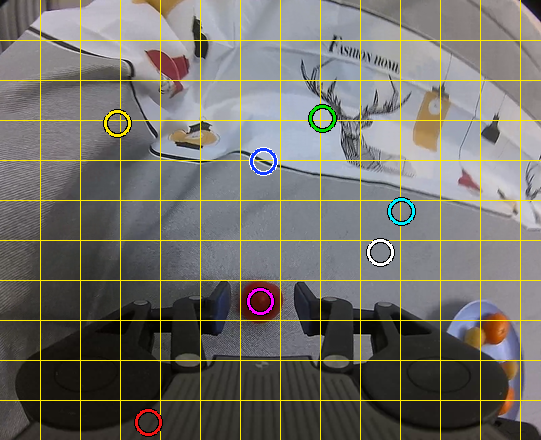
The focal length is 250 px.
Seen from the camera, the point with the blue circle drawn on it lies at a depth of 28cm.
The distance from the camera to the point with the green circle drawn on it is 35cm.
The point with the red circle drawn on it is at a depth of 4cm.
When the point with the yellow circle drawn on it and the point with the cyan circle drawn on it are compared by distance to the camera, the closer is the point with the yellow circle drawn on it.
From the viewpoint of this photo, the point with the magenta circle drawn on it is 17cm away.
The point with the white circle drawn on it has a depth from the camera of 24cm.
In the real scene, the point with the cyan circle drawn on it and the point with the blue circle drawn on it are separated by 18cm, point to point.
